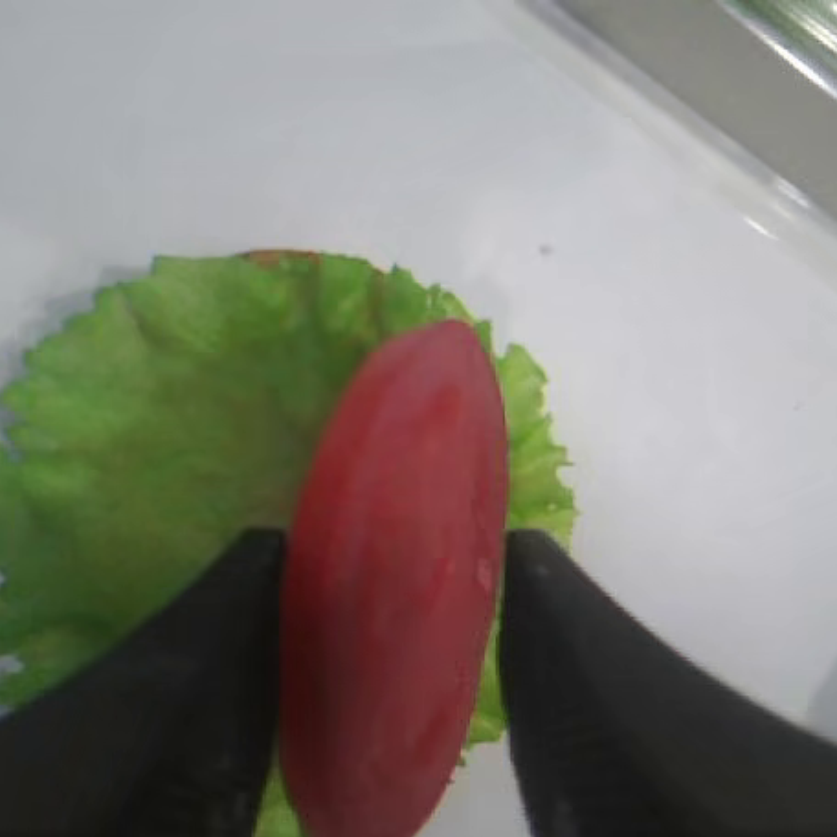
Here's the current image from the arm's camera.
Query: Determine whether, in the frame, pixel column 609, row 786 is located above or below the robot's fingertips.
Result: below
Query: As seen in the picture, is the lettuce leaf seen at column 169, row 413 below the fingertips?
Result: no
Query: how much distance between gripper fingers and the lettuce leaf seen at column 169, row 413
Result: 7.0 cm
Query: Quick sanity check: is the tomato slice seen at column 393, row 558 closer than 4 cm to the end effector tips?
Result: yes
